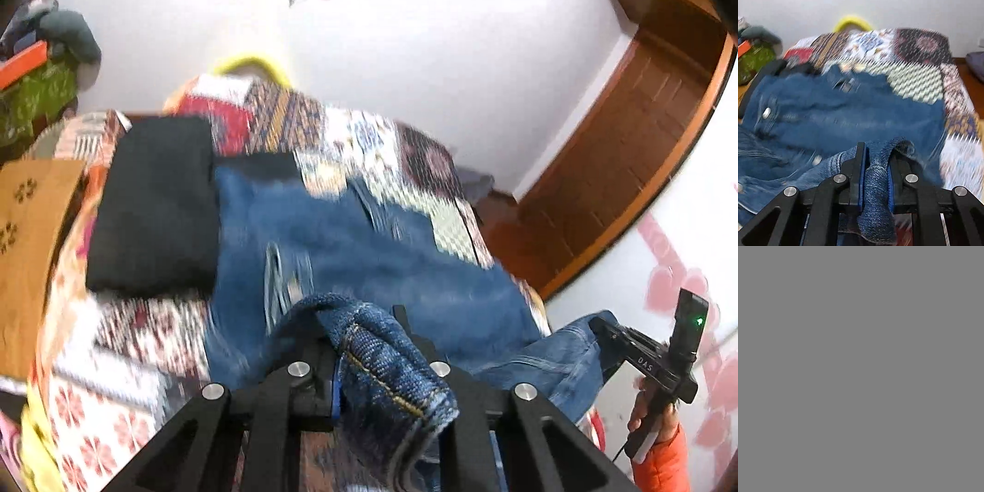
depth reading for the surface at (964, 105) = 38.4 cm
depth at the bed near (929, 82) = 45.5 cm
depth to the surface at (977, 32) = 96.5 cm
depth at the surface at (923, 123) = 29.3 cm
